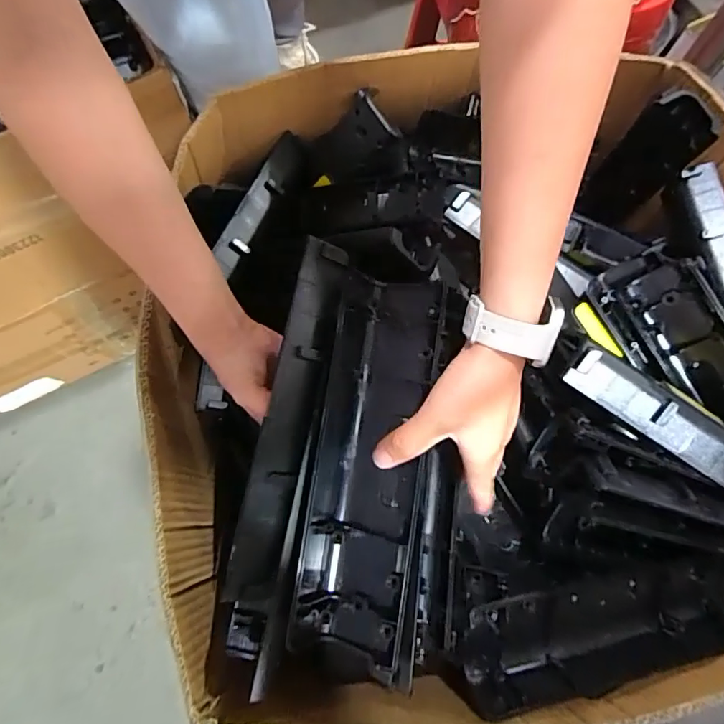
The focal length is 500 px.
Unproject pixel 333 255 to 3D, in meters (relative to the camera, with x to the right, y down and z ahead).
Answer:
(-0.021, -0.076, 0.348)

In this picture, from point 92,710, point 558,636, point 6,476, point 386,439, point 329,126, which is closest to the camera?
point 386,439

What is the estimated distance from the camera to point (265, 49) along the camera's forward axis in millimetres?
507

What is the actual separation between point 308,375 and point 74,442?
0.741 metres

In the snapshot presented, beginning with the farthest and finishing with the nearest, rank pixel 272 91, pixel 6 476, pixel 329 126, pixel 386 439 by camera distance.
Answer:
1. pixel 6 476
2. pixel 329 126
3. pixel 272 91
4. pixel 386 439

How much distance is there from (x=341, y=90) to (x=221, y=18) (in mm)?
141

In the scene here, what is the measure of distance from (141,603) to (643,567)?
29.12 inches

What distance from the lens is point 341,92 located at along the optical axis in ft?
1.761

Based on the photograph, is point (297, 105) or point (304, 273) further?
point (297, 105)

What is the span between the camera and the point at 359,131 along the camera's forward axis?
1.747 feet

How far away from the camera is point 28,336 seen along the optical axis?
27.21 inches

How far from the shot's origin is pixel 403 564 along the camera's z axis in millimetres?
323

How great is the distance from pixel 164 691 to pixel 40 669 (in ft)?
0.640

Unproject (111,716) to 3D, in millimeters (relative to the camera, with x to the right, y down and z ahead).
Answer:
(-382, 537, 764)

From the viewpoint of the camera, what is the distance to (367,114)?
522 mm

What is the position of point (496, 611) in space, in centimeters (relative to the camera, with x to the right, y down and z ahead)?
(9.4, 17.4, 35.8)

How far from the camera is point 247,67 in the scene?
48.8 cm

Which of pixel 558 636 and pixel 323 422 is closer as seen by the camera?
pixel 323 422

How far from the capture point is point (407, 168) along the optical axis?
58.2 cm

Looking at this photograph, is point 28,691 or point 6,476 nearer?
point 28,691

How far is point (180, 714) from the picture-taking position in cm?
77.9

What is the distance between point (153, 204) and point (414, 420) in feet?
0.749

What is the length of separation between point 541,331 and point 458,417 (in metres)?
0.072
